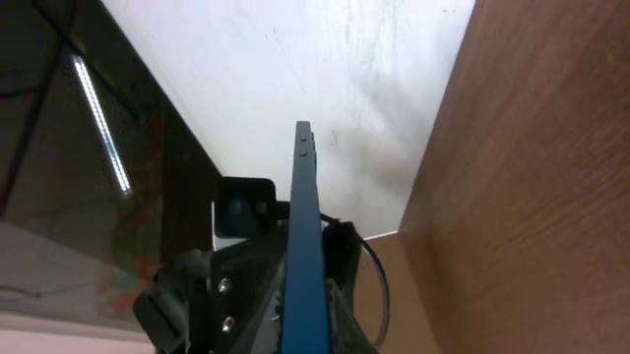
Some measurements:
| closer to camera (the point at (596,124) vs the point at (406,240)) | The point at (596,124) |
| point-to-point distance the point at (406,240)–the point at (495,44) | 627 millimetres |
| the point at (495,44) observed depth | 337 millimetres |
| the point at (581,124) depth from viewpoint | 256 millimetres |
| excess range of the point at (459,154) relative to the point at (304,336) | 407 millimetres |
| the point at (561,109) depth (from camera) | 272 millimetres |
